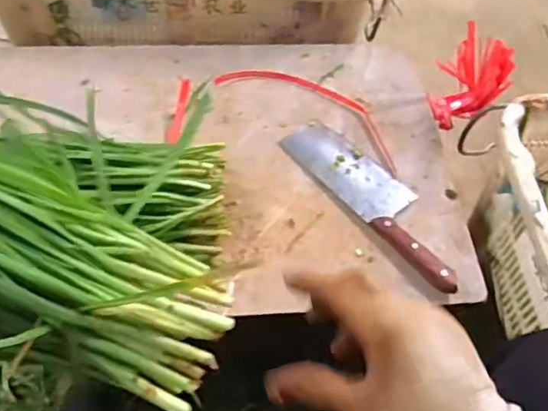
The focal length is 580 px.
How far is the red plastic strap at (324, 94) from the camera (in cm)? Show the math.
Edge pixels: (214, 78), (397, 171)
True size parallel to the image plane ~ 28.7 cm
Size in the image = sqrt((397 - 214)**2 + (171 - 78)**2) = 205 px
Distance = focal length * true size / size in the image = 580 * 28.7 / 205 = 81.2 cm
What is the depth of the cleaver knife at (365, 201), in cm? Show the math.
Edge pixels: (287, 135), (458, 289)
True size parallel to the image plane ~ 28.6 cm
Size in the image = sqrt((458 - 287)**2 + (289 - 135)**2) = 230 px
Distance = focal length * true size / size in the image = 580 * 28.6 / 230 = 72.1 cm
